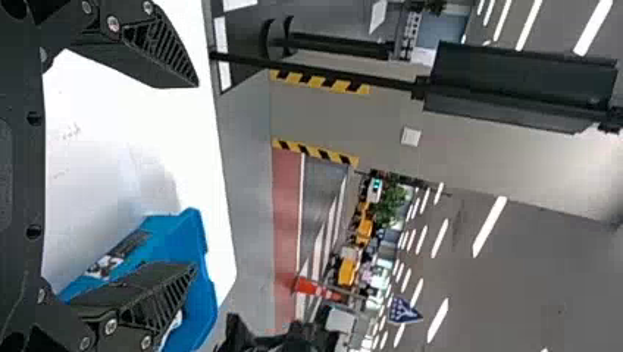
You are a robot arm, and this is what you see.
Is the spot at pixel column 501, row 238 less than 8 m away from where the picture was taken?

yes

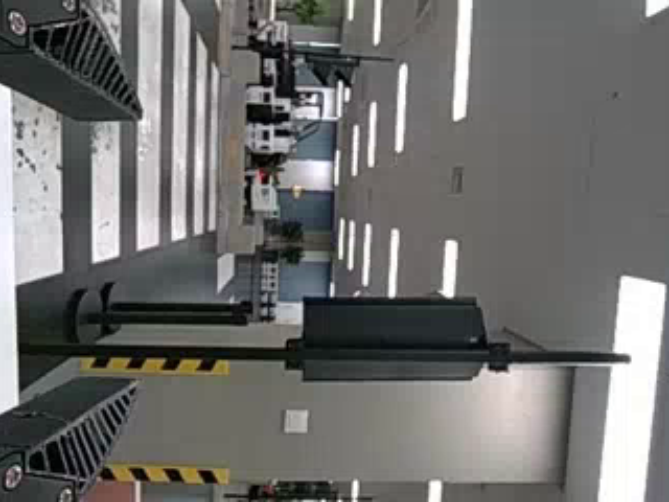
Is the spot at pixel column 185, row 57 less than 6 m away from where the picture was taken?

yes

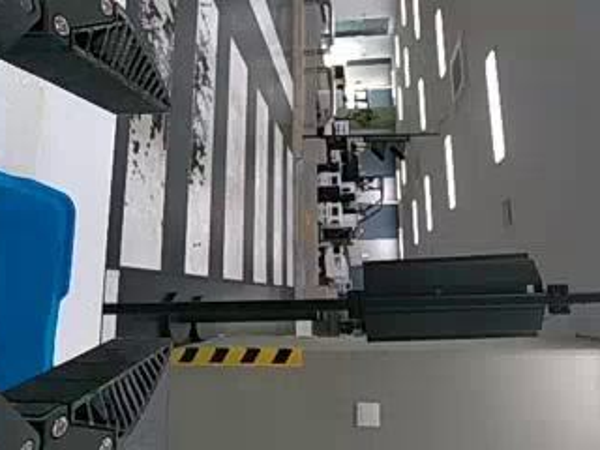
Is the spot at pixel column 387, row 428 less than 3.1 m away from where the picture was taken?

yes

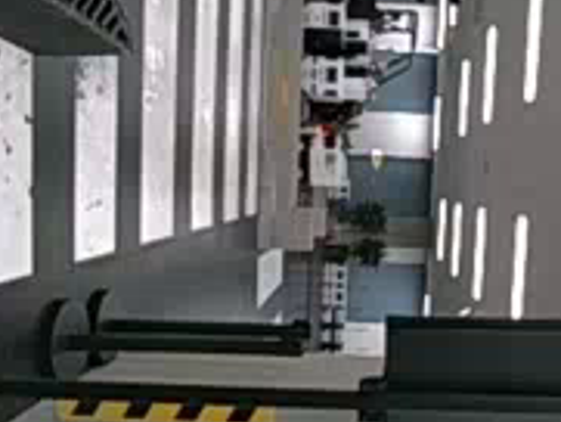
Is the spot at pixel column 119, row 262 less than 5 m away from where the picture was taken?

yes

